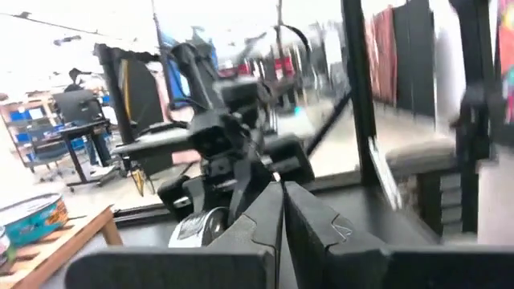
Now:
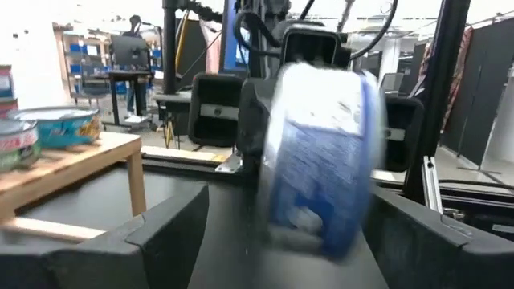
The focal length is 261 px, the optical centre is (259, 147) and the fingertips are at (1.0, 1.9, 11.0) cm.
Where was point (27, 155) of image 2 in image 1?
[3, 263]
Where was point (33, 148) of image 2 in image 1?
[7, 254]
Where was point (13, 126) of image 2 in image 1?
out of view
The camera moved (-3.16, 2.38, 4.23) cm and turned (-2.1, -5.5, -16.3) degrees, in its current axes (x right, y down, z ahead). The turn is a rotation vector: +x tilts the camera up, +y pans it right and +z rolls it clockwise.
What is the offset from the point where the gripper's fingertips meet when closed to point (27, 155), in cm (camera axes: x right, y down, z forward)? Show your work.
In image 1: (3, 263)
Lens distortion: small
Without the rotation = (3, 263) rotated by (2.1, 5.5, 16.3) degrees = (32, 177)
Disparity in y = 177 - 155 = 22 px
Pixels from centre = 177 - 147 = 30 px
Depth = (focal length · move down - pixels from centre · move ahead) / disparity = (261 · 2.38 - 30 · 4.23) / 22 = (621.18 - 126.9) / 22 = 494.28 / 22 = 22.5 cm
Right of the camera ≈ -20.3 cm
Down from the camera ≈ 0.7 cm
Offset = (right, down, depth) - fingertips = (-20.3, 0.7, 22.5) - (1.0, 1.9, 11.0) = (-21.3, -1.2, 11.5) cm
Between the fingers? no
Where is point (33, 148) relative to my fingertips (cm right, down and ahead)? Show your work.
In image 1: (7, 254)
Lens distortion: small
Without the rotation = (7, 254) rotated by (2.1, 5.5, 16.3) degrees = (37, 170)
Disparity in y = 170 - 148 = 22 px
Pixels from centre = 170 - 147 = 23 px
Depth = (focal length · move down - pixels from centre · move ahead) / disparity = (261 · 2.38 - 23 · 4.23) / 22 = (621.18 - 97.29) / 22 = 523.89 / 22 = 23.8 cm
Right of the camera ≈ -20.9 cm
Down from the camera ≈ 0.2 cm
Offset = (right, down, depth) - fingertips = (-20.9, 0.2, 23.8) - (1.0, 1.9, 11.0) = (-21.9, -1.7, 12.8) cm
Between the fingers? no
